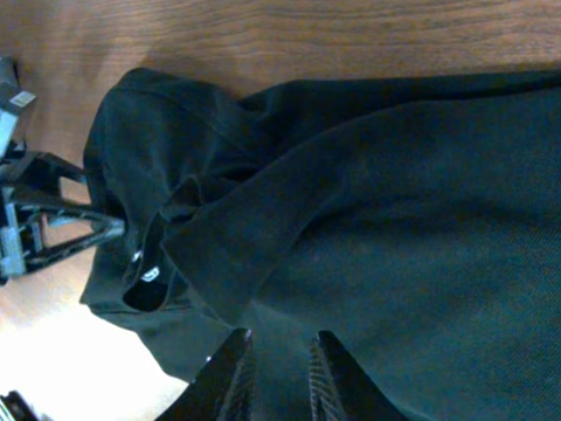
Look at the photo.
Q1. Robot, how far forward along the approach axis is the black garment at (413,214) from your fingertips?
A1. 3.9 inches

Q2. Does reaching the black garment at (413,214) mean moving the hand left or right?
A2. Right

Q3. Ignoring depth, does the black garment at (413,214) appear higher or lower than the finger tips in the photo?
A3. Higher

